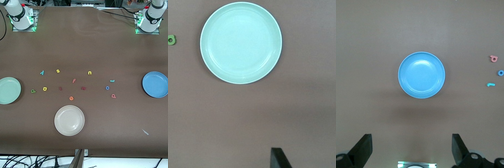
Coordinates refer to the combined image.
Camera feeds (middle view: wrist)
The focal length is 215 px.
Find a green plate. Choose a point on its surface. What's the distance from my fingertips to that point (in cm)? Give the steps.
Where the fingertips would meet: pixel (209, 152), depth ≈ 16.4 cm
Green plate: pixel (241, 43), depth ≈ 54.0 cm
Forward = object depth - fingertip depth = 54.0 - 16.4 = 37.6 cm
Right of the fingertips ≈ 5.7 cm
Down from the fingertips ≈ -13.8 cm
Distance = sqrt(forward^2 + right^2 + down^2) = sqrt(37.6^2 + 5.7^2 + (-13.8)^2) = 40.5 cm
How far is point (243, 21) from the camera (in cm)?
52.7
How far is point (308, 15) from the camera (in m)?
0.528
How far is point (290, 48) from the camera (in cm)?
54.6
